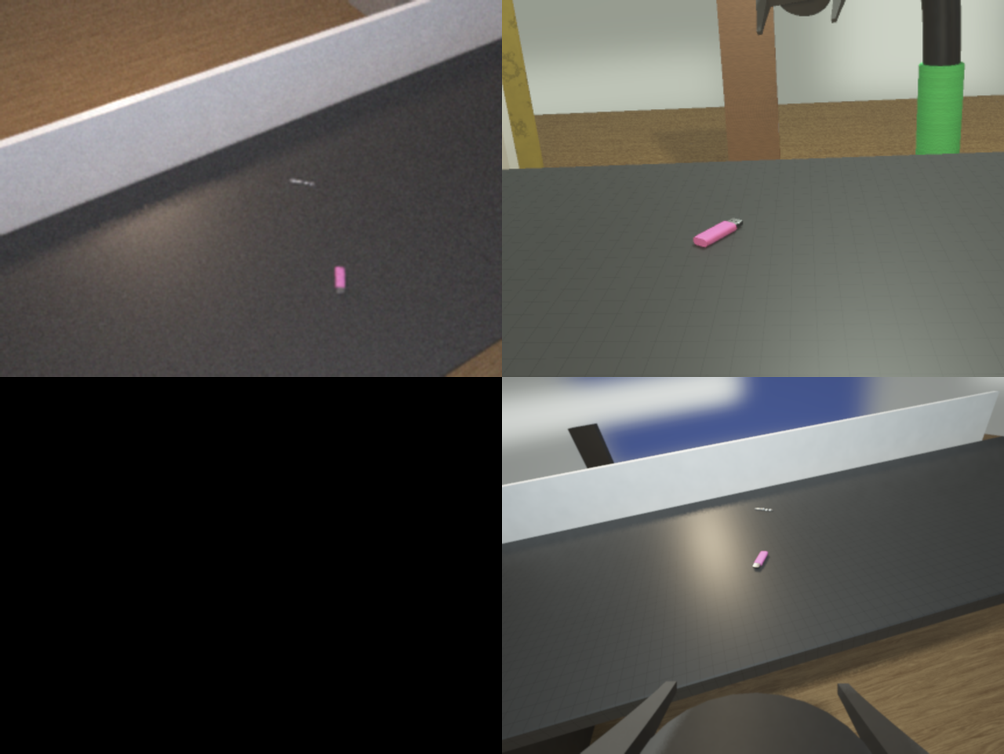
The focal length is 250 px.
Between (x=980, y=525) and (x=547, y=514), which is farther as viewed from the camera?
(x=547, y=514)

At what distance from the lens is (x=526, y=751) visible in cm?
80.9

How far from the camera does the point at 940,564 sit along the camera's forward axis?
0.436 metres

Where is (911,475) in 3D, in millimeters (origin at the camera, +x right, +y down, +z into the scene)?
(488, -277, 781)

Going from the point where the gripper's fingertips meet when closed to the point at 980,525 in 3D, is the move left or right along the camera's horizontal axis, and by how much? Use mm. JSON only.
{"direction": "right", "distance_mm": 461}

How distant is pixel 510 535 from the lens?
0.855 metres

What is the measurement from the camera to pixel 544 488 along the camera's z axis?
0.803 m

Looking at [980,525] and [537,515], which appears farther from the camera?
[537,515]

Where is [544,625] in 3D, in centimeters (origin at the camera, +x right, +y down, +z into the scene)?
(-37.1, 10.6, 44.9)

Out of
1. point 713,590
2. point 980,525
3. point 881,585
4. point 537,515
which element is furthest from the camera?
point 537,515

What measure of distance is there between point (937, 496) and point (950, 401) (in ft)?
1.930

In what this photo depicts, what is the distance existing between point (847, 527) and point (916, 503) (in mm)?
211

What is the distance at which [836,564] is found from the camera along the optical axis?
18.69 inches

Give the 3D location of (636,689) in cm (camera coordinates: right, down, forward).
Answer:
(-14.9, 15.9, 32.4)

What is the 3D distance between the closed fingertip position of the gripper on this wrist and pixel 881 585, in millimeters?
338

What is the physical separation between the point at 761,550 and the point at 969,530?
0.420m

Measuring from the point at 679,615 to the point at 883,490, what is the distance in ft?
2.121

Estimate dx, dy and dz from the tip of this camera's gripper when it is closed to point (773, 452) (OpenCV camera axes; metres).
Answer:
(0.069, -0.474, 0.747)

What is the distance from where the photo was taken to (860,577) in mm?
438

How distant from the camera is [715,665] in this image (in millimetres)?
337

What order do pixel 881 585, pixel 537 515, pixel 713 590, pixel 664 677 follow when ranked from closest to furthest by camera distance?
1. pixel 664 677
2. pixel 881 585
3. pixel 713 590
4. pixel 537 515

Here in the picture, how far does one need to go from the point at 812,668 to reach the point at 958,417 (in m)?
1.226

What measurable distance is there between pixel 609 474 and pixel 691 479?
0.257m

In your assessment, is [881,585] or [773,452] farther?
[773,452]

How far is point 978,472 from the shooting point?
727 mm

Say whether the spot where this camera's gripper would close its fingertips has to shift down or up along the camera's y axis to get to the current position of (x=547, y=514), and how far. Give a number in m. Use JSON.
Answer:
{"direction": "up", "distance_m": 0.243}

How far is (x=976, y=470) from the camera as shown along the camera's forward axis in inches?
29.23
